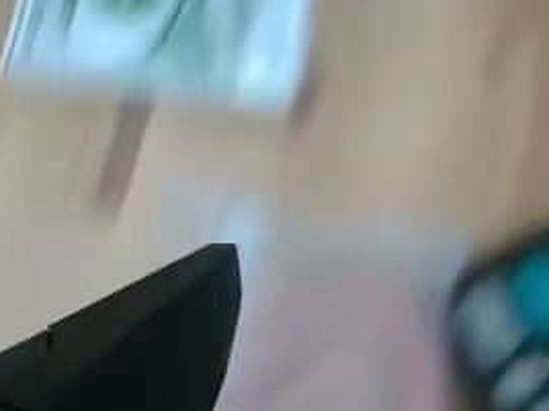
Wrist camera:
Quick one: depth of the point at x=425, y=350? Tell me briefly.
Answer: The camera is 225 millimeters from the point at x=425, y=350.
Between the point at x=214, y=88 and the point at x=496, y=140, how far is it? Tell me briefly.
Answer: That's roughly 104 millimeters.
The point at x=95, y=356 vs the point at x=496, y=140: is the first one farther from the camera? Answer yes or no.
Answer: No.
